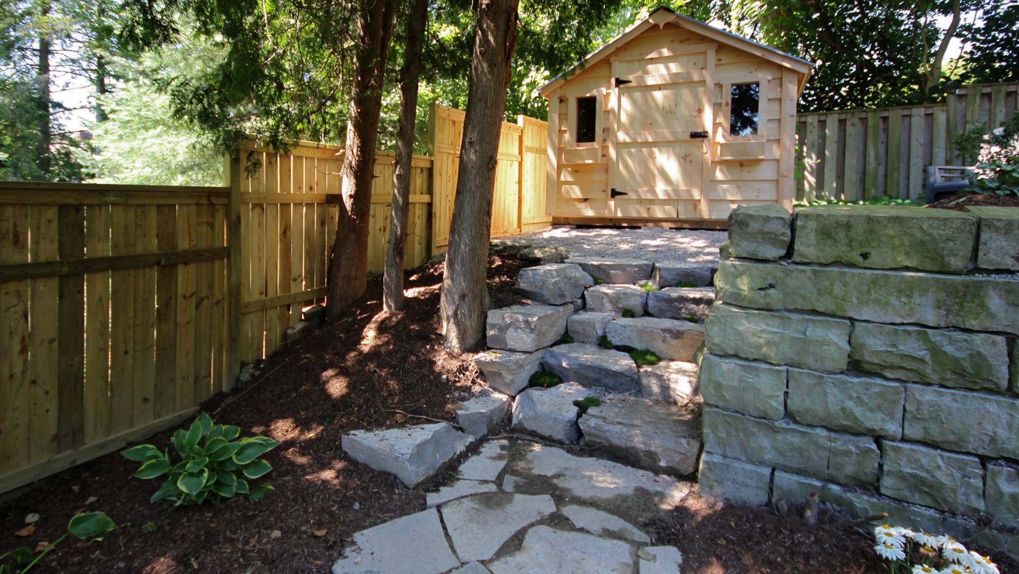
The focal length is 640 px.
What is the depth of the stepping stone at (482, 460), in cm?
415.2
